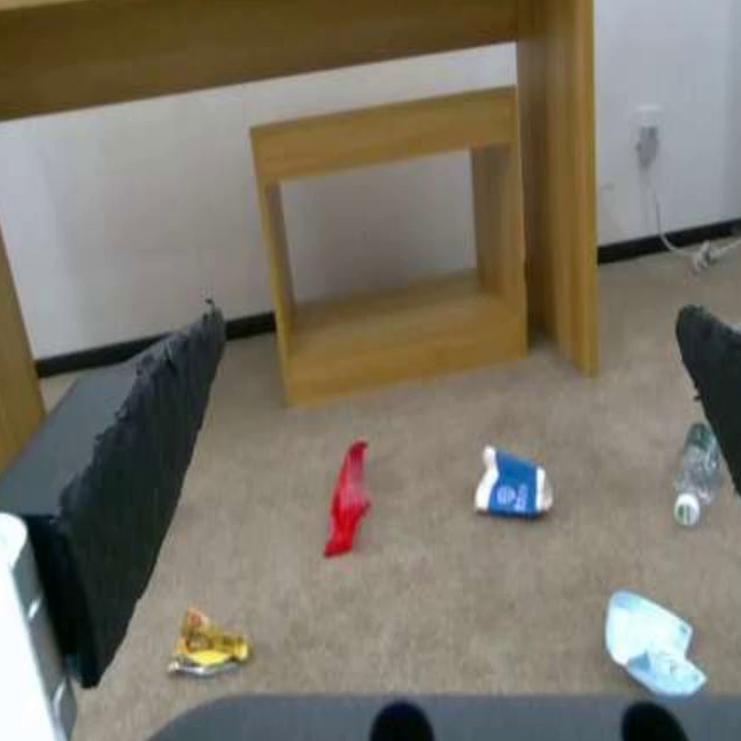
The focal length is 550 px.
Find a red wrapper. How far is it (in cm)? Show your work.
Pixel: (349, 495)
Opposite edges: (343, 553), (359, 439)
Size in the image = √((359 − 343)² + (553 − 439)²) = 115 px
Physical size ≈ 19.7 cm
Distance from the camera = focal length × physical size ÷ size in the image = 550 × 19.7 ÷ 115 = 94.2 cm
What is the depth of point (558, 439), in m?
1.013
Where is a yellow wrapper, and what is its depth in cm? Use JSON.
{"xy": [207, 643], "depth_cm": 70.1}
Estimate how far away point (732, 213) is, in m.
1.861
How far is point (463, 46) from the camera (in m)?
1.364
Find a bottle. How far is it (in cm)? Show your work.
Pixel: (696, 472)
Opposite edges: (677, 468), (722, 480)
Size in the image = √((722 − 677)² + (480 − 468)²) = 47 px
Physical size ≈ 7.1 cm
Distance from the camera = focal length × physical size ÷ size in the image = 550 × 7.1 ÷ 47 = 83.1 cm
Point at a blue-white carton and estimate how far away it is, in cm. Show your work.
Pixel: (512, 483)
Opposite edges: (480, 478), (551, 491)
Size in the image = √((551 − 480)² + (491 − 478)²) = 72 px
Physical size ≈ 11.5 cm
Distance from the camera = focal length × physical size ÷ size in the image = 550 × 11.5 ÷ 72 = 87.8 cm
